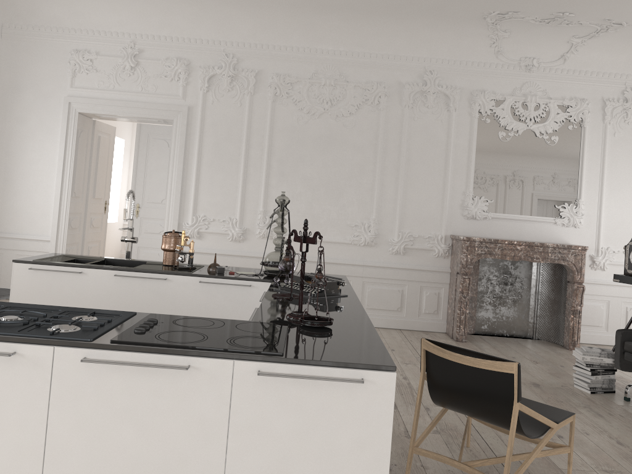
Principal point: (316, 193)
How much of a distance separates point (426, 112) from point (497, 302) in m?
2.60

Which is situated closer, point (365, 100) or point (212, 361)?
point (212, 361)

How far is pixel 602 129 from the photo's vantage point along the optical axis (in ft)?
22.9

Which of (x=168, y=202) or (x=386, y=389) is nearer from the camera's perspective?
(x=386, y=389)

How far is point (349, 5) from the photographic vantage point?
634cm

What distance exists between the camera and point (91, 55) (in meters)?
6.90

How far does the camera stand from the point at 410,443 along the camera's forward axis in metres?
2.90

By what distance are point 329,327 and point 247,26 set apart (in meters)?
5.22

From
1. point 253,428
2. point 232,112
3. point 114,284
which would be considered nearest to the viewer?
point 253,428

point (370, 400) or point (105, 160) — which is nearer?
point (370, 400)

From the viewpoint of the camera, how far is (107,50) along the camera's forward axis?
6937 mm

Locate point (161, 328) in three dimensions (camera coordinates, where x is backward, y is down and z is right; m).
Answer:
(-2.20, 0.54, -0.62)

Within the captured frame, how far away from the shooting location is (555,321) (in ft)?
22.2

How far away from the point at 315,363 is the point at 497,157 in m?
5.64

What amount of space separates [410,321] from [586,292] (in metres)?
2.25

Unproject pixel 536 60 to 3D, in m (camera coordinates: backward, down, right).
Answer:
(-6.94, -1.70, 2.81)

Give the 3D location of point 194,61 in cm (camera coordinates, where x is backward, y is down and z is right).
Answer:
(-695, -168, -154)

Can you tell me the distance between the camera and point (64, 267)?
3943 mm

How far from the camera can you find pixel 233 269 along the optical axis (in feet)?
14.5

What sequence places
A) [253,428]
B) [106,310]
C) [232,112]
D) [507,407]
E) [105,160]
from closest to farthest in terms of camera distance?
1. [253,428]
2. [106,310]
3. [507,407]
4. [232,112]
5. [105,160]

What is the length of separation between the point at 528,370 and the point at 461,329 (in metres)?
1.10

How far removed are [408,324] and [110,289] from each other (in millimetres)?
4059

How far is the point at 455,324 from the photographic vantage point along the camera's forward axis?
257 inches
